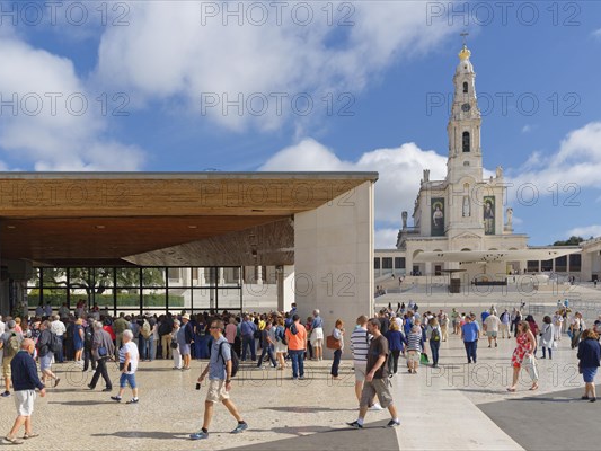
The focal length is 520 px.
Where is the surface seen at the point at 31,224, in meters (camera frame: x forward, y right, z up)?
(17.80, -9.18, 0.02)

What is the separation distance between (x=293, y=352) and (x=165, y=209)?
612 centimetres

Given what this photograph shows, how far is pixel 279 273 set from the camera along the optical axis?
120 feet

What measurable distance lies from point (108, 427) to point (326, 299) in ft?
27.1

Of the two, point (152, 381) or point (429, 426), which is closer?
point (429, 426)

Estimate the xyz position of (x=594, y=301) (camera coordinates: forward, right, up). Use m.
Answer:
(49.26, 28.38, -7.34)

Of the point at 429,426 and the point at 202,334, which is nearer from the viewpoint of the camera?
the point at 429,426

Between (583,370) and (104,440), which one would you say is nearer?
(104,440)

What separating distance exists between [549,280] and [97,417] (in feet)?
231

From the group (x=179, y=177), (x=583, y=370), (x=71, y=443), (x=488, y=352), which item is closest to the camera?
(x=71, y=443)

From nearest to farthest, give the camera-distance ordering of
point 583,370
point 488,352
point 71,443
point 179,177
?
point 71,443, point 583,370, point 179,177, point 488,352

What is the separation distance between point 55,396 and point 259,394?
13.4 feet

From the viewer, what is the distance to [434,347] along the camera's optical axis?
13857mm

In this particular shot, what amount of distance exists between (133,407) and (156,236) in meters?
13.0

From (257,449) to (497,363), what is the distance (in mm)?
10087

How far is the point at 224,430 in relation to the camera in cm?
776

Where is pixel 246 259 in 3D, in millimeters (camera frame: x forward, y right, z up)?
(33392, -3485, -2219)

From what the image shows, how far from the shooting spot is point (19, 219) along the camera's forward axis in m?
16.5

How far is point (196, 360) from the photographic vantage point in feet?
50.5

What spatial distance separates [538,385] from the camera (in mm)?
11075

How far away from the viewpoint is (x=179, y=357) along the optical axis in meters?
13.7

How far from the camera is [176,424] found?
26.8ft

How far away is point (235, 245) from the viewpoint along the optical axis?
25.0m
